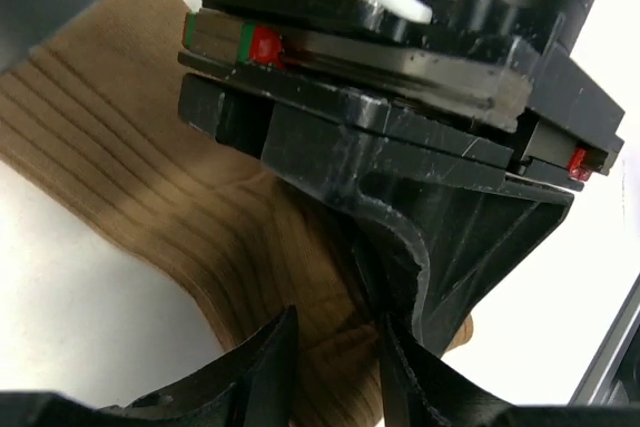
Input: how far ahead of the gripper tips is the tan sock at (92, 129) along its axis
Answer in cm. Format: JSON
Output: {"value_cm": 3.4}
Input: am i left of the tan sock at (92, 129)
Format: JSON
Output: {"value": false}
